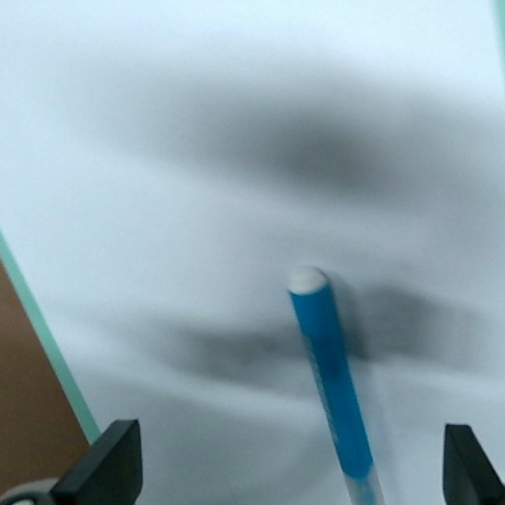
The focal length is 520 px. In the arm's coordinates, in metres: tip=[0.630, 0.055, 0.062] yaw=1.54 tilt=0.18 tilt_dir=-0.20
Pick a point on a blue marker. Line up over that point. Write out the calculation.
Blue marker: at (331, 381)
Going straight down, the gripper lands at: (307, 352)
Offset right in the picture ≈ 0.009 m
Offset up in the picture ≈ -0.014 m
Picture right, in the arm's axes = (cos(yaw), sin(yaw)) = (cos(1.54), sin(1.54)) = (0.031, 1.000)
Picture up, in the arm's axes = (-sin(yaw), cos(yaw)) = (-1.000, 0.031)
Move = offset right · picture right + offset up · picture up = 0.009 · (0.031, 1.000) + (-0.014) · (-1.000, 0.031) = (0.014, 0.009) m
New position = tip + move = (0.630, 0.055) + (0.014, 0.009) = (0.644, 0.064) m
Distance to move = √(0.014² + 0.009²) = 0.017 m
Lined up before the move (within 0.02 m)? 0.017 < 0.02, so yes
